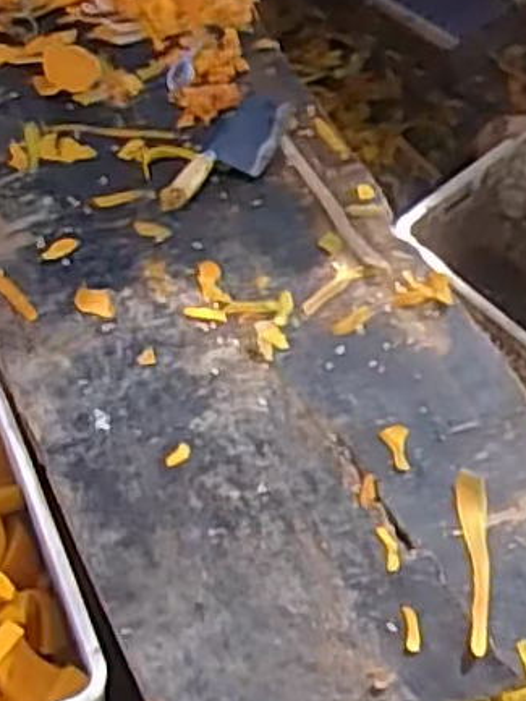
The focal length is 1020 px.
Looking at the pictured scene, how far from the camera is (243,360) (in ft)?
4.33

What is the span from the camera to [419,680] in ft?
3.67

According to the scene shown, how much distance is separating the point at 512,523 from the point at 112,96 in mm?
837

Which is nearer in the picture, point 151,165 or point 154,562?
point 154,562

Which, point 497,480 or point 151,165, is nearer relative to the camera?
point 497,480

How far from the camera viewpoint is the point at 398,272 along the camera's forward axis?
1433 millimetres

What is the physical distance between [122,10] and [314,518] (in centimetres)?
87.8

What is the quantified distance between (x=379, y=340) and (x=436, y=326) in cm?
8.6

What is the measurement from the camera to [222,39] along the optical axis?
1.61 metres

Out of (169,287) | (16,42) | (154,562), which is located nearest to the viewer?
(154,562)

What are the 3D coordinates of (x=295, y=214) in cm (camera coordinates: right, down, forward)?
(4.5, -19.0, 147.1)

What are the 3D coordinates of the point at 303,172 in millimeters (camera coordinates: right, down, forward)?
(57, -255, 1511)

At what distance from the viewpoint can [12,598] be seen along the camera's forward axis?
117.4 cm

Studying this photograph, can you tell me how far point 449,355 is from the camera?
4.442 feet

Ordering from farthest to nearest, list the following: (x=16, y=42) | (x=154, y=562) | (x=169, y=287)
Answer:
(x=16, y=42), (x=169, y=287), (x=154, y=562)

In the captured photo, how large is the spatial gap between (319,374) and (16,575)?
0.46m

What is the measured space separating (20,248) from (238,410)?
37.3cm

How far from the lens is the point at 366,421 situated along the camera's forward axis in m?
1.28

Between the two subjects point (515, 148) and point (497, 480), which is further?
point (515, 148)

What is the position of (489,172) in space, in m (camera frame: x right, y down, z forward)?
(0.347, -0.271, 1.622)

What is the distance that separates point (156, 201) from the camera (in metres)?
1.44

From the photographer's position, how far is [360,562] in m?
1.18

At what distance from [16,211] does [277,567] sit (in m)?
0.61
